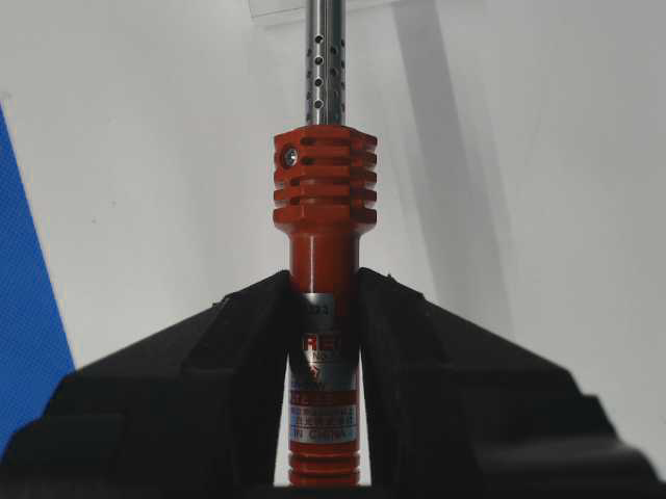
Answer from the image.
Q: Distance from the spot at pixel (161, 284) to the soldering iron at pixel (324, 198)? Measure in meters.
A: 0.088 m
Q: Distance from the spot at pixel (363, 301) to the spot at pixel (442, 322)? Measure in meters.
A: 0.032 m
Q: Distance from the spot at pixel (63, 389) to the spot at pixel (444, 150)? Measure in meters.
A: 0.150 m
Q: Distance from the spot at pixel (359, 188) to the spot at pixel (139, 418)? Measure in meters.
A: 0.089 m
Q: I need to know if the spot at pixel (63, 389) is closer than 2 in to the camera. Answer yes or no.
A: no
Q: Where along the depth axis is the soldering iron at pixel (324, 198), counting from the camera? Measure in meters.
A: 0.153 m
